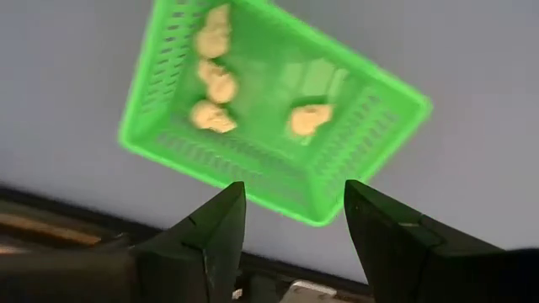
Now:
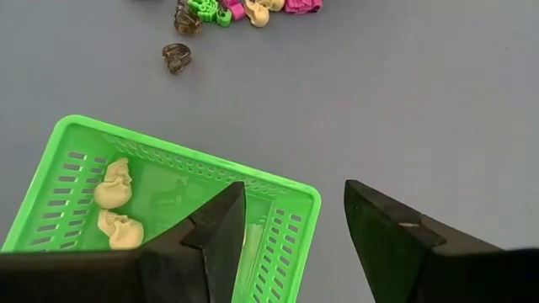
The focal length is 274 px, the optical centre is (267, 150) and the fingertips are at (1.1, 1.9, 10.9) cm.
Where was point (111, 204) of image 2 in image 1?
[211, 54]
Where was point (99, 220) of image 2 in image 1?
[199, 69]
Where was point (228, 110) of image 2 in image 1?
out of view
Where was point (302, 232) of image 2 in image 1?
[391, 135]
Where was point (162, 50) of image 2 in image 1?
out of view
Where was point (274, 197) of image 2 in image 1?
[371, 85]
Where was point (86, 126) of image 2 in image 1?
out of view
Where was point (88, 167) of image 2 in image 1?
[190, 12]
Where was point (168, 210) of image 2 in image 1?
[263, 68]
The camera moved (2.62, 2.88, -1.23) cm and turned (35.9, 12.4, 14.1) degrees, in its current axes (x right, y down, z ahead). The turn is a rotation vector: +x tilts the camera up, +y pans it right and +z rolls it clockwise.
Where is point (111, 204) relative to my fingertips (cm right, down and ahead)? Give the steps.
In image 1: (211, 54)
Lens distortion: small
With the camera's turn undone = (211, 54) rotated by (-35.9, -12.4, -14.1) degrees = (143, 256)
Shift in y = 256 − 204 = 52 px
Pixels from centre = 256 − 150 = 106 px
Depth = (focal length × move down − pixels from centre × move ahead) ÷ shift = (274 × 2.88 − 106 × (-1.23)) ÷ 52 = (789.12 − (-130.38)) ÷ 52 = 919.5 ÷ 52 = 17.7 cm
Right of the camera ≈ -10.2 cm
Down from the camera ≈ 3.6 cm
Offset = (right, down, depth) − fingertips = (-10.2, 3.6, 17.7) − (1.1, 1.9, 10.9) = (-11.3, 1.7, 6.8) cm
Would the fingertips close on that exact spot? no
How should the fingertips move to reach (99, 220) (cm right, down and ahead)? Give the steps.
In image 1: (199, 69)
Lens distortion: small
With the camera's turn undone = (199, 69) rotated by (-35.9, -12.4, -14.1) degrees = (129, 277)
Shift in y = 277 − 220 = 57 px
Pixels from centre = 277 − 150 = 127 px
Depth = (focal length × move down − pixels from centre × move ahead) ÷ shift = (274 × 2.88 − 127 × (-1.23)) ÷ 57 = (789.12 − (-156.21)) ÷ 57 = 945.33 ÷ 57 = 16.6 cm
Right of the camera = (x − centre x) × depth ÷ focal length = (99 − 267) × 16.6 ÷ 274 = -10.2 cm
Down from the camera = (y − centre y) × depth ÷ focal length = (220 − 150) × 16.6 ÷ 274 = 4.2 cm
Offset = (right, down, depth) − fingertips = (-10.2, 4.2, 16.6) − (1.1, 1.9, 10.9) = (-11.3, 2.3, 5.7) cm
Would the fingertips close on that exact spot? no
